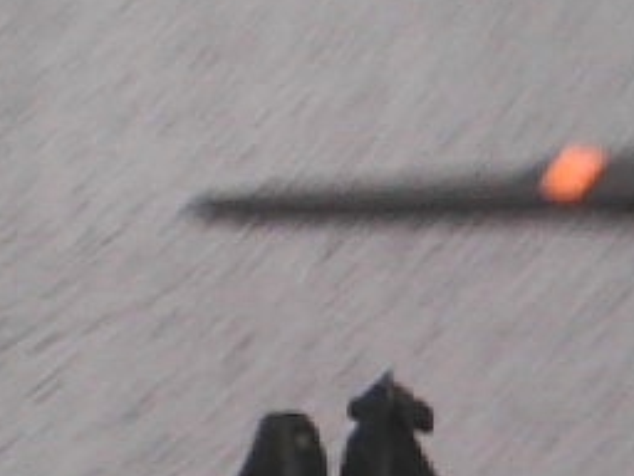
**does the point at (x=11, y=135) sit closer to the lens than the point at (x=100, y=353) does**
No

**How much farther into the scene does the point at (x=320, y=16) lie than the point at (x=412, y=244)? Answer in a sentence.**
It's 8.1 centimetres farther away.

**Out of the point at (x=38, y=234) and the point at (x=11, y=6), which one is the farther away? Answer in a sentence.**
The point at (x=11, y=6) lies farther out.

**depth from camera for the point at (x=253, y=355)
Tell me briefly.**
Around 21.7 centimetres.

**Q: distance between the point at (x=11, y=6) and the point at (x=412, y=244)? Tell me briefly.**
Around 13.2 centimetres.

